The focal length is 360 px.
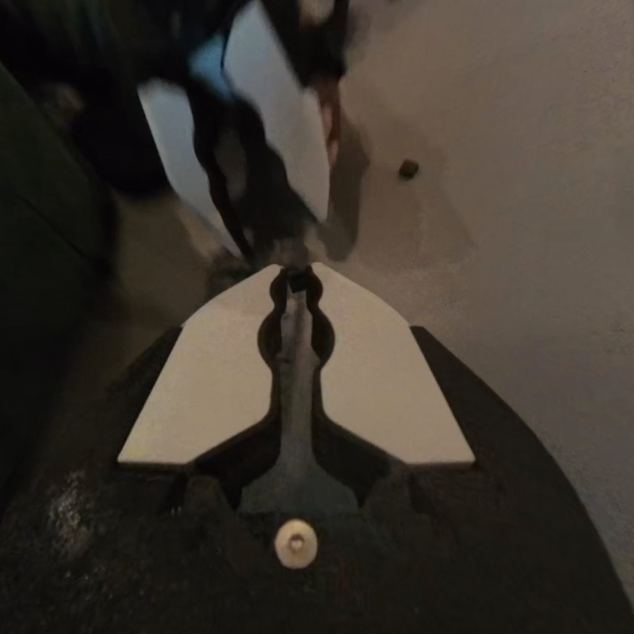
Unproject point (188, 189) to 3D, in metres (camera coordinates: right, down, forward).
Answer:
(-0.067, -0.066, 0.176)

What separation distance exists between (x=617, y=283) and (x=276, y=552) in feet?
0.549

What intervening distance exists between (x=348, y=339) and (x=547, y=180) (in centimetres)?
14.6

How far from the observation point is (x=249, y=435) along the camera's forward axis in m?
0.069

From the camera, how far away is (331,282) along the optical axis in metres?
0.114

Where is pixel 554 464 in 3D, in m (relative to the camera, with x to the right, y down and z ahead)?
(0.041, 0.025, 0.068)

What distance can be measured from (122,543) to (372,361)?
0.058 metres

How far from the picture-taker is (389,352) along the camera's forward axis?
89mm

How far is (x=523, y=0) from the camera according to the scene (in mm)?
204

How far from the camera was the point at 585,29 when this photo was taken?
0.187m

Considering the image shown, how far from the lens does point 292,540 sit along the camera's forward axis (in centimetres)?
5.4

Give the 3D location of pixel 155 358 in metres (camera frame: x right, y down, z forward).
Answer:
(-0.039, 0.010, 0.084)

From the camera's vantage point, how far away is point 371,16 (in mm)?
240

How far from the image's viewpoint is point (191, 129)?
165 millimetres

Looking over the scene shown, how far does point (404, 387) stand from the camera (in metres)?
0.080

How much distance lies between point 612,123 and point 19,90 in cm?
35.8
